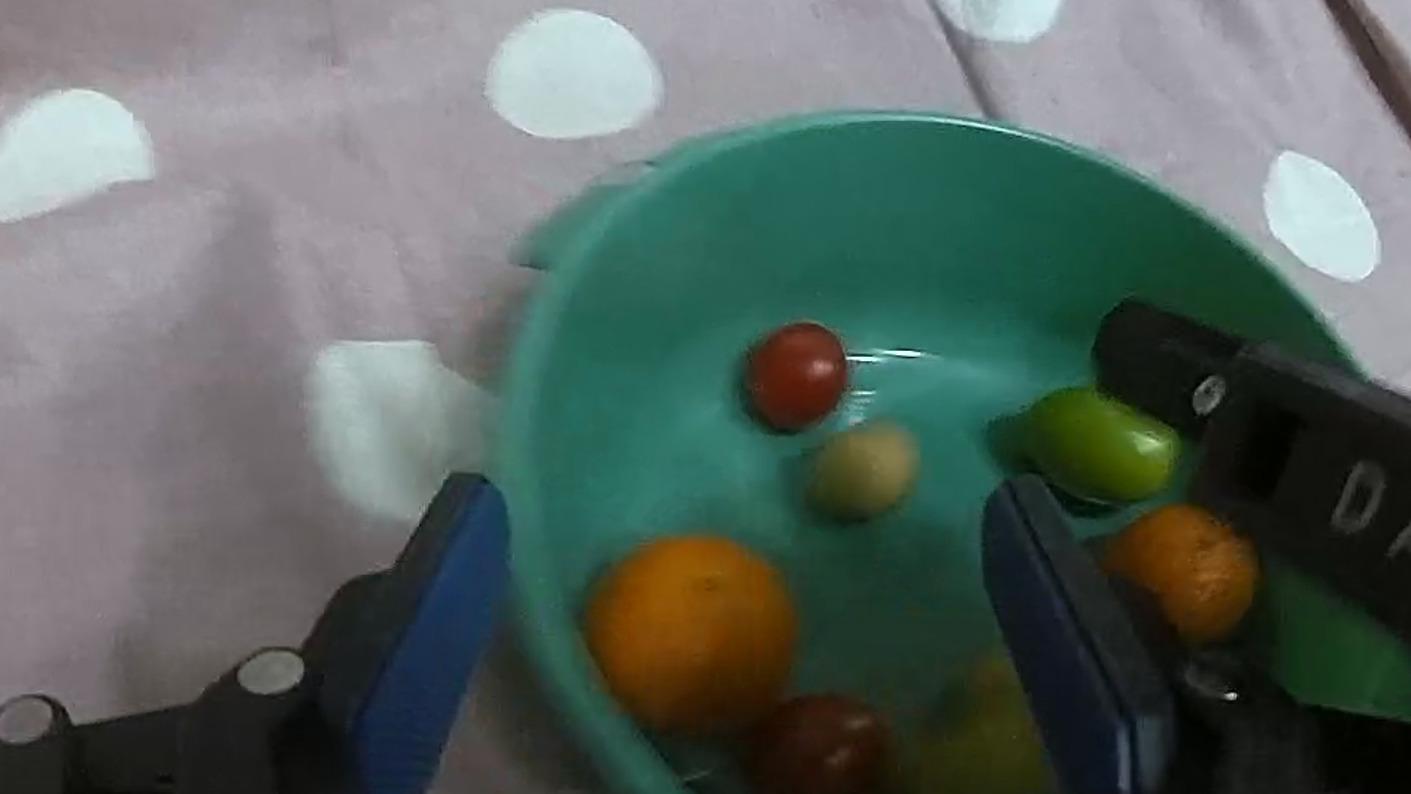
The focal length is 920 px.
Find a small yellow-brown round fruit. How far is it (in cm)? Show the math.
Position in the image: (865, 473)
Edges: (812, 471), (918, 471)
Apparent size = 918 - 812 = 106 px
Physical size: about 2.8 cm
Distance = focal length * physical size / apparent size = 920 * 2.8 / 106 = 24.3 cm
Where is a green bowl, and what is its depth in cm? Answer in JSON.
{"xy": [964, 258], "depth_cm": 26.0}
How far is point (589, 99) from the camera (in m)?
0.35
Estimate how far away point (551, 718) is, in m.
0.16
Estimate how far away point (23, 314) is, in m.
0.21
